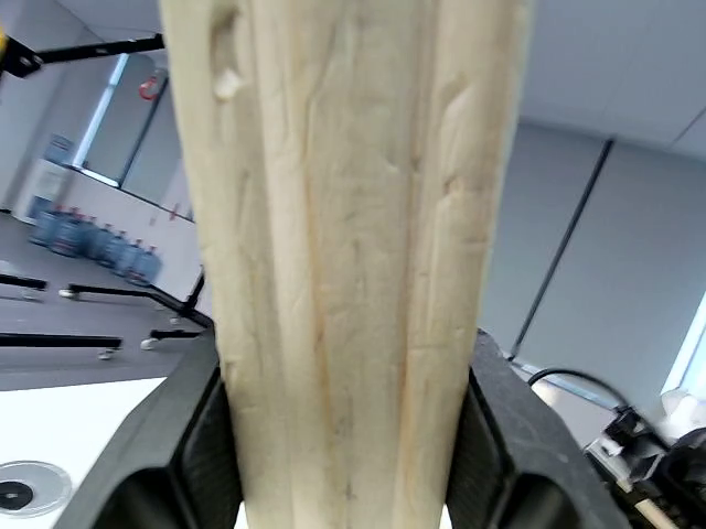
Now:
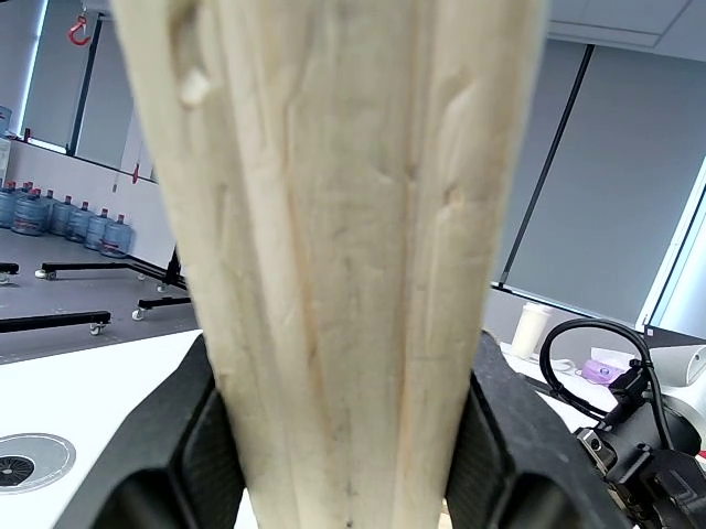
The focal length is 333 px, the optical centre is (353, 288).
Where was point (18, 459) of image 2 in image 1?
[18, 484]
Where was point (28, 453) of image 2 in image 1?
[28, 480]
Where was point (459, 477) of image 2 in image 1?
on the gripper
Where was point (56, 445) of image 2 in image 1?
[55, 476]
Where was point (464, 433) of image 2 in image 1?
on the gripper
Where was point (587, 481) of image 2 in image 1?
on the gripper
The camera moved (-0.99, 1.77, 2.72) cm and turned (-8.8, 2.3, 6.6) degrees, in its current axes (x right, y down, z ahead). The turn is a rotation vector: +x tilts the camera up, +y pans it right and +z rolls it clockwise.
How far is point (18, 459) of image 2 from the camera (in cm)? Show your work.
In image 1: (18, 484)
Lens distortion: too large to triangulate
Depth ≈ 22.1 cm
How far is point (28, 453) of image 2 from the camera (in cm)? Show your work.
In image 1: (28, 480)
Lens distortion: small
Corrected for the turn = (28, 480) rotated by (8.8, -2.3, -6.6) degrees = (50, 457)
Shift in x = 50 - 28 = 22 px
Pixels from centre = 50 - 353 = -303 px
Depth = (focal length · move right - pixels from centre · move ahead) / shift = (333 · (-0.99) - (-303) · 2.72) / 22 = (-329.67 - (-824.16)) / 22 = 494.49 / 22 = 22.5 cm
